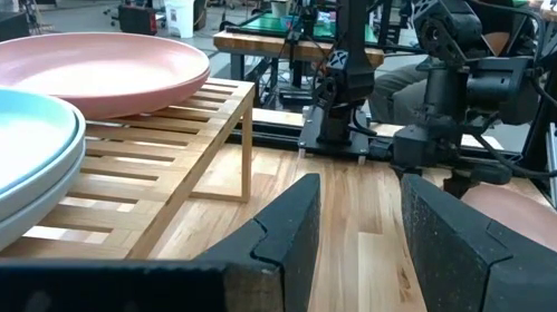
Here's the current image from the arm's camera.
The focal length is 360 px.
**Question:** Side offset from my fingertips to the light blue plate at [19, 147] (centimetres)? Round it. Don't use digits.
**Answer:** Twenty centimetres left

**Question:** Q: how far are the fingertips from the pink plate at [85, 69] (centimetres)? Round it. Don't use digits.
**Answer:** Thirty-seven centimetres

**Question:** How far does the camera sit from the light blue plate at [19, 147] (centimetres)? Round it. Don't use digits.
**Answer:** Twenty-two centimetres

